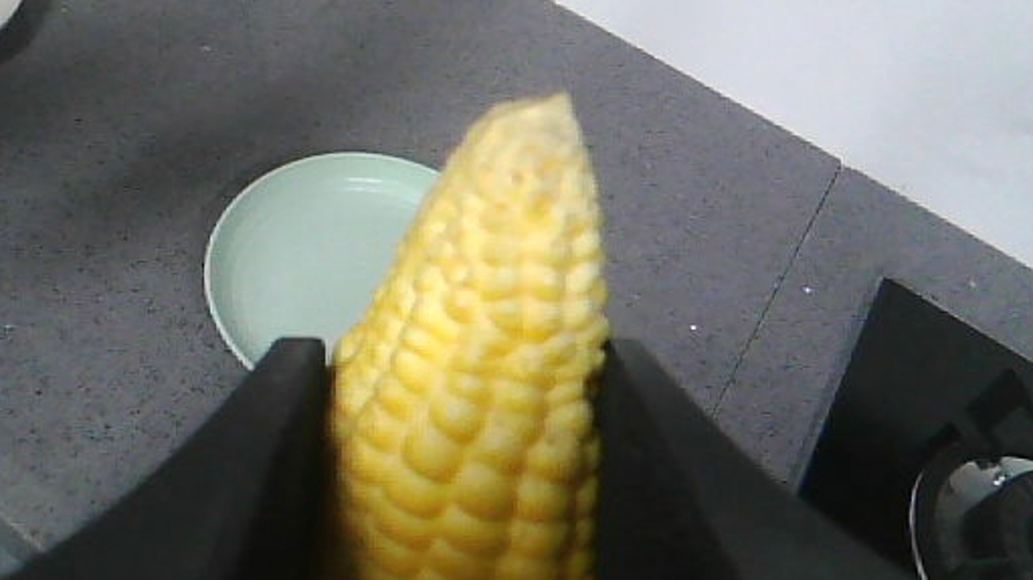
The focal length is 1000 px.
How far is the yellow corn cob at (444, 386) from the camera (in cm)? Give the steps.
Real span ≈ 2.9 cm
Endpoints: (336, 383), (590, 392)
Span in pixels = √((590 − 336)² + (392 − 383)²) = 254 px
Depth = focal length × real span ÷ span in pixels = 1000 × 2.9 ÷ 254 = 11.4 cm
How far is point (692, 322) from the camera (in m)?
0.67
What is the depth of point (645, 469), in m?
0.09
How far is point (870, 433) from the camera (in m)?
0.63
